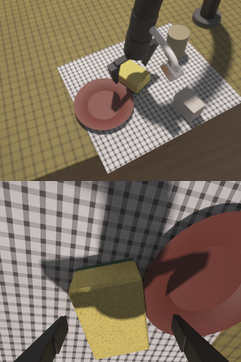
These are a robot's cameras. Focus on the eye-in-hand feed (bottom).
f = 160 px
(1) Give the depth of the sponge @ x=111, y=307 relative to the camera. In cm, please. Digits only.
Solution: 13.1
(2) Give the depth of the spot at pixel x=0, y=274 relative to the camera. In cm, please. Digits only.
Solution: 15.1
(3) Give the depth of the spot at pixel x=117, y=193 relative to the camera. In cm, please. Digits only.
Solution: 12.7
